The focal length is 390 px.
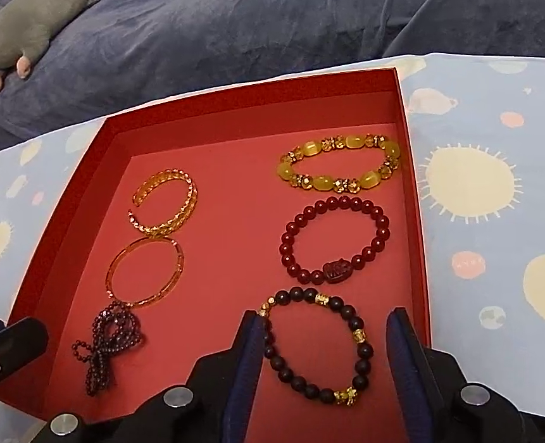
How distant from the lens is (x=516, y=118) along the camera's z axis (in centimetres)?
25.1

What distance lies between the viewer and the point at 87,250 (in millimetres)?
285

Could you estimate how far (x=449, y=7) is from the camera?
60.2cm

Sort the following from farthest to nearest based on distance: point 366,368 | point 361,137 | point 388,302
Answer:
1. point 361,137
2. point 388,302
3. point 366,368

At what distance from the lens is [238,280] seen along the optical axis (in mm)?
236

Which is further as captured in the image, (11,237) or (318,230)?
(11,237)

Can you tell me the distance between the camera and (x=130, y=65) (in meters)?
0.779

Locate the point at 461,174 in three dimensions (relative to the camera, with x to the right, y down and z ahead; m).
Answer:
(0.122, -0.031, 0.235)

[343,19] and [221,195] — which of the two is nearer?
[221,195]

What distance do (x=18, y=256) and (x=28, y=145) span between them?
20.8 centimetres

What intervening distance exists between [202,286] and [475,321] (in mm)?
160

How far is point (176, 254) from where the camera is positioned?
0.860ft

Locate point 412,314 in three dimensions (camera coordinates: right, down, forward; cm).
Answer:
(7.2, 4.9, 19.1)

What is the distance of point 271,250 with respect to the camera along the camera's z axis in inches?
9.54

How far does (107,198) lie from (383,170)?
0.223 meters

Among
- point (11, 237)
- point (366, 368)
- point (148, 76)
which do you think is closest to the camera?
point (366, 368)

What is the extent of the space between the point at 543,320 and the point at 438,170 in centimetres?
12.0

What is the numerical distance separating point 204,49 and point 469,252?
0.693 metres

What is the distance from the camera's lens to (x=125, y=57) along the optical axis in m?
0.774

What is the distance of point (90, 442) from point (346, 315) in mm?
149

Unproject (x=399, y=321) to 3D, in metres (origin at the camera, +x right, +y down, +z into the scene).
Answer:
(0.037, 0.029, 0.107)

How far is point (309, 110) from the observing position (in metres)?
0.281

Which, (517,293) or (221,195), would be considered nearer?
(517,293)
